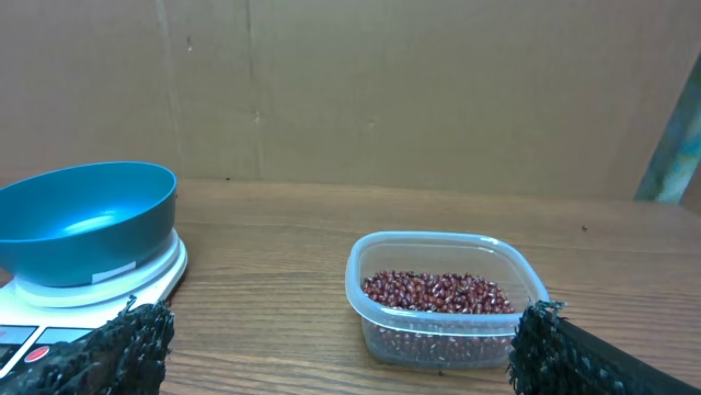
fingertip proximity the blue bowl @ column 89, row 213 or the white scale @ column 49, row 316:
the white scale
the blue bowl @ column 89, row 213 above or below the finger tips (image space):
above
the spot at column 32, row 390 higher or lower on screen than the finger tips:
lower
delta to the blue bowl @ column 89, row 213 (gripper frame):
left 0.297 m / down 0.114 m / forward 0.284 m
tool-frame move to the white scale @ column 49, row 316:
left 0.259 m / down 0.151 m / forward 0.161 m
